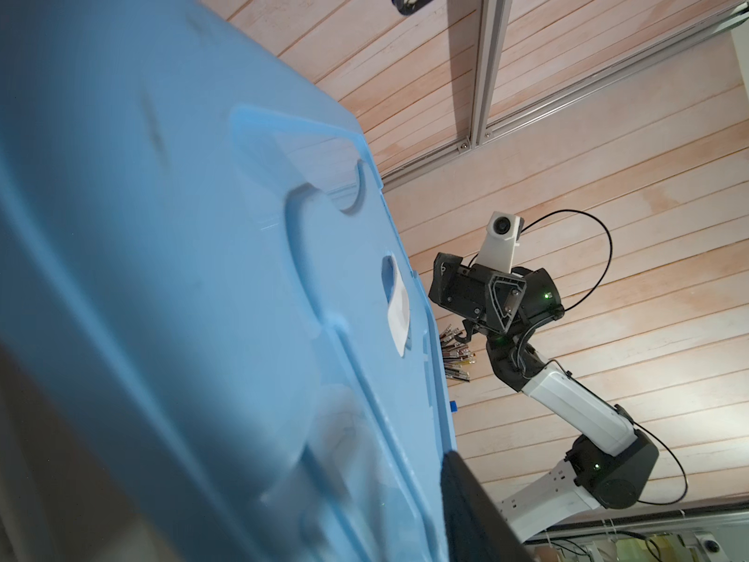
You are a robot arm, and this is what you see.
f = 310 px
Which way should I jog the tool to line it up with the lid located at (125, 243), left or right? Left.
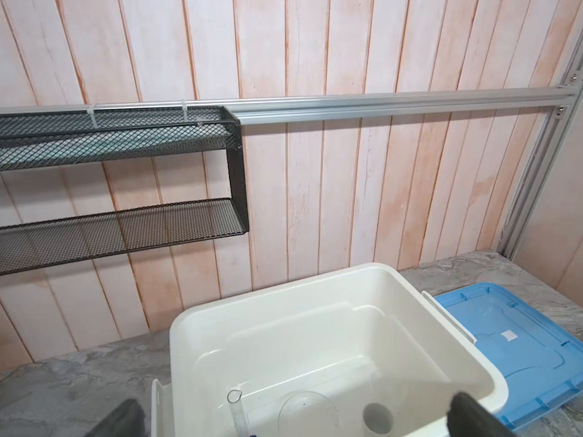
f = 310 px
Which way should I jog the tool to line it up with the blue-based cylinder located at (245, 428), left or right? Left.
